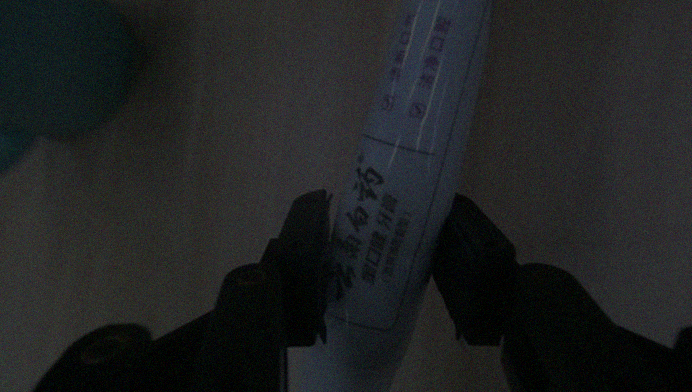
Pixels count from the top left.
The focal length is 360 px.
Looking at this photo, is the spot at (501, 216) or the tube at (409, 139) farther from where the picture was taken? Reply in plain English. Farther: the spot at (501, 216)
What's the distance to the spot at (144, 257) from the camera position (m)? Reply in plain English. The camera is 0.161 meters from the spot at (144, 257).
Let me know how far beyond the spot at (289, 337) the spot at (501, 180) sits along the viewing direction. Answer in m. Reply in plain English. Roughly 0.068 meters farther from the camera.
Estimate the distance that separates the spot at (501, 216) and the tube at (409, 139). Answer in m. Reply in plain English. Looks like 0.084 meters.
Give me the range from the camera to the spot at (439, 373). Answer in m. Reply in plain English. I'd say 0.146 meters.
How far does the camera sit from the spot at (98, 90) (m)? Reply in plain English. Approximately 0.151 meters.
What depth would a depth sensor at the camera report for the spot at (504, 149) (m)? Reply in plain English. Roughly 0.144 meters.
